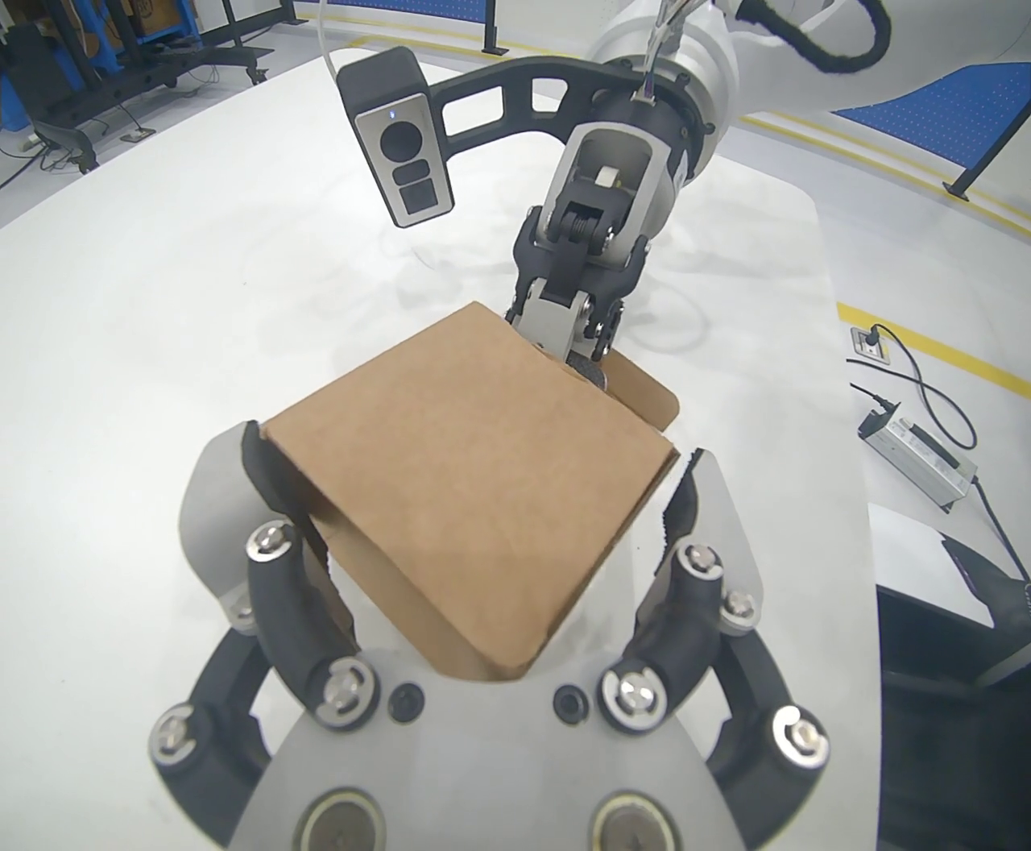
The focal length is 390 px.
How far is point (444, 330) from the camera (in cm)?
12.3
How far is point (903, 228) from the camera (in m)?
1.664
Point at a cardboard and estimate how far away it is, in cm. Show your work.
Location: (478, 479)
Edge pixels: (322, 389), (589, 578)
Apparent size = √((589 − 322)² + (578 − 389)²) = 327 px
Actual size ≈ 8.4 cm
Depth = focal length × actual size ÷ apparent size = 390 × 8.4 ÷ 327 = 10.0 cm
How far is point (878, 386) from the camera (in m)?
1.025
